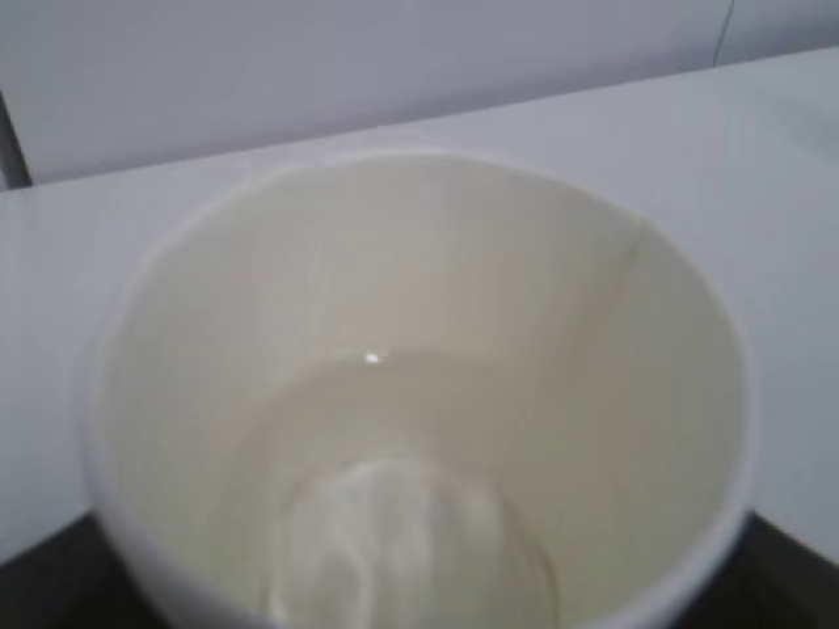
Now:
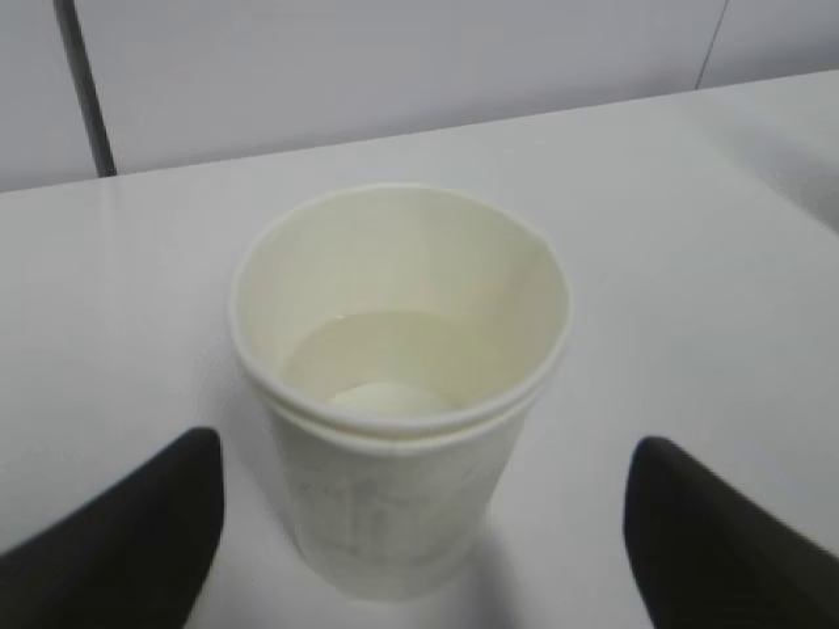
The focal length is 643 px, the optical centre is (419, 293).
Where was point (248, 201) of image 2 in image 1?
[198, 210]
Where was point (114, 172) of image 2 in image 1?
[28, 182]
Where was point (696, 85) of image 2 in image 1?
[713, 64]
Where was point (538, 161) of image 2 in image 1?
[551, 150]
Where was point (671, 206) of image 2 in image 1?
[720, 194]
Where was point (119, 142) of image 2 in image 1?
[32, 144]
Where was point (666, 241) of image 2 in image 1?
[724, 236]
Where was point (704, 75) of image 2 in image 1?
[722, 52]
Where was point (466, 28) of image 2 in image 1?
out of view
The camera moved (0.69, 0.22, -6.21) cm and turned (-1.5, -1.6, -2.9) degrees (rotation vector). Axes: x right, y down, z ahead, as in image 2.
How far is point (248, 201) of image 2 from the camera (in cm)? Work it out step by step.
Same point in image 1: (198, 210)
Lens distortion: small
Without the rotation = (198, 210) rotated by (1.5, 1.6, 2.9) degrees = (222, 183)
Disparity in x = 222 - 248 = -26 px
Pixels from centre = 222 - 419 = -197 px
Depth = (focal length * move right - pixels from centre * move ahead) / disparity = (643 * 0.69 - (-197) * (-6.21)) / (-26) = (443.67 - 1223.37) / (-26) = -779.7 / (-26) = 30.0 cm
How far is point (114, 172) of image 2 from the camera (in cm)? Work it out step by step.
Same point in image 1: (28, 182)
Lens distortion: small
Without the rotation = (28, 182) rotated by (1.5, 1.6, 2.9) degrees = (57, 148)
Disparity in x = 57 - 114 = -57 px
Pixels from centre = 57 - 419 = -362 px
Depth = (focal length * move right - pixels from centre * move ahead) / disparity = (643 * 0.69 - (-362) * (-6.21)) / (-57) = (443.67 - 2248.02) / (-57) = -1804.35 / (-57) = 31.7 cm
